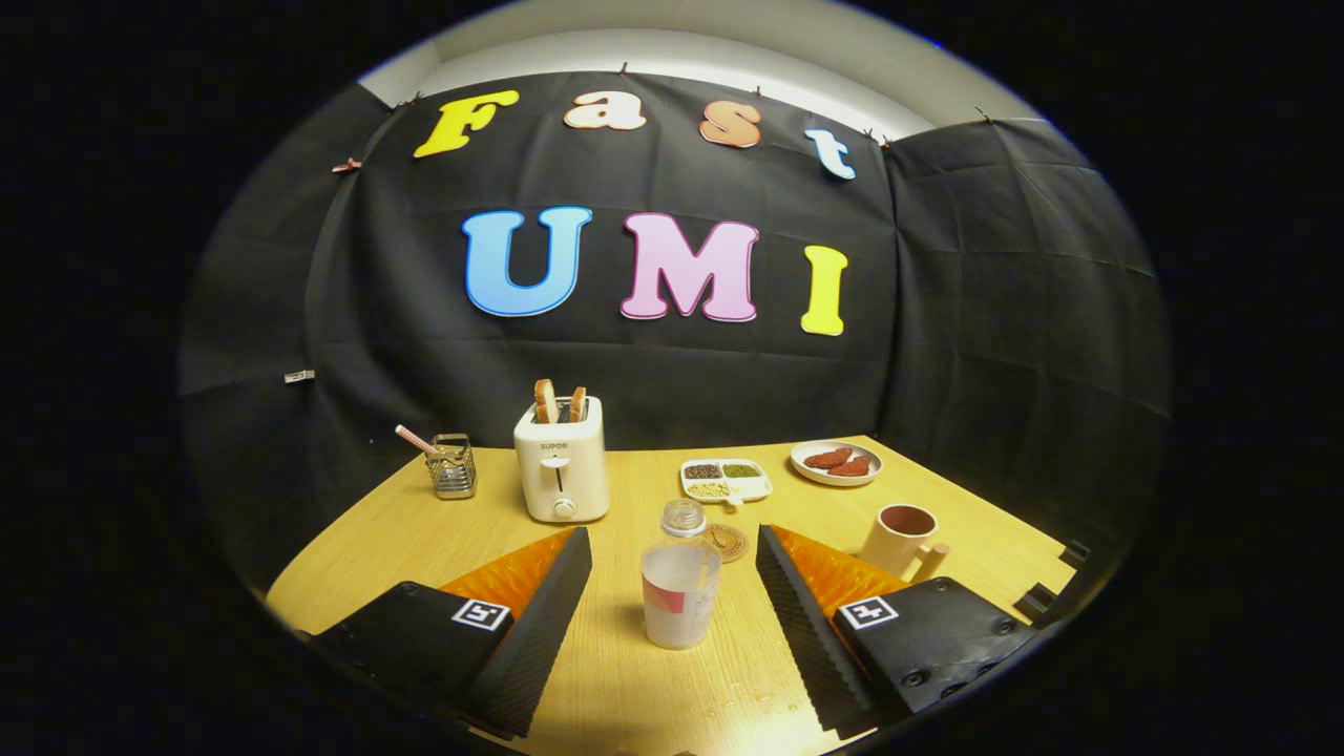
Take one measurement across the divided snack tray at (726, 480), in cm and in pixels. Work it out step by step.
Actual size ≈ 16.3 cm
Edge pixels: (680, 483), (770, 483)
Size in pixels = 770 - 680 = 90 px
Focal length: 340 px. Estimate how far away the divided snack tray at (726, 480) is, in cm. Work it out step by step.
Distance = focal length × actual size / size in pixels = 340 × 16.3 / 90 = 61.6 cm
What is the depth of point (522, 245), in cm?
67.1
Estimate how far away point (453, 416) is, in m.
0.699
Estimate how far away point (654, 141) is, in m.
0.685
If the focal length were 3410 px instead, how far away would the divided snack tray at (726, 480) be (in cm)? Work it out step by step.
Distance = focal length × actual size / size in pixels = 3410 × 16.3 / 90 = 617.6 cm
